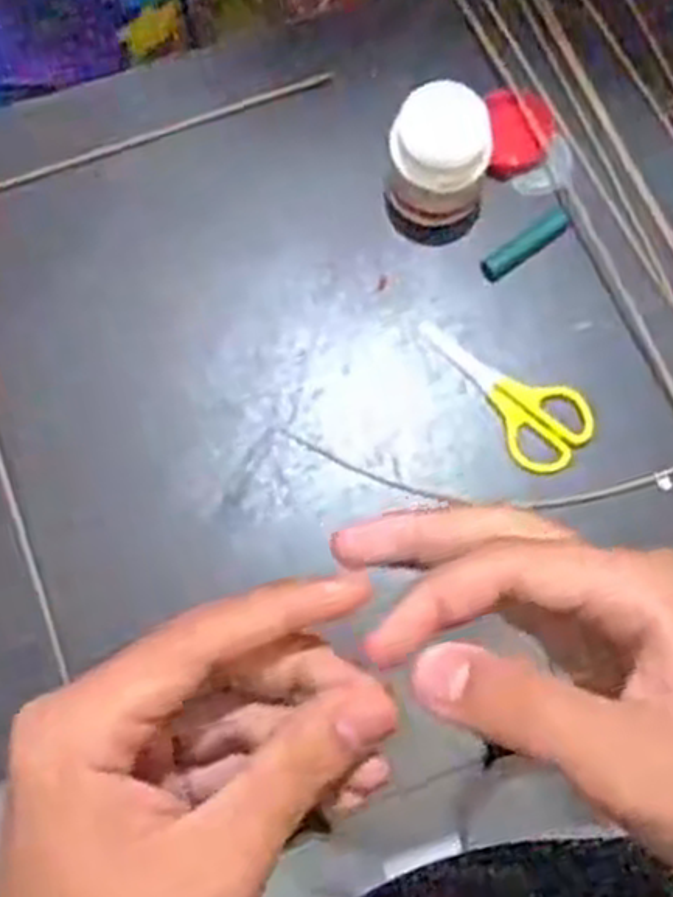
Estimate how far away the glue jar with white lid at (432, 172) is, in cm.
67.8
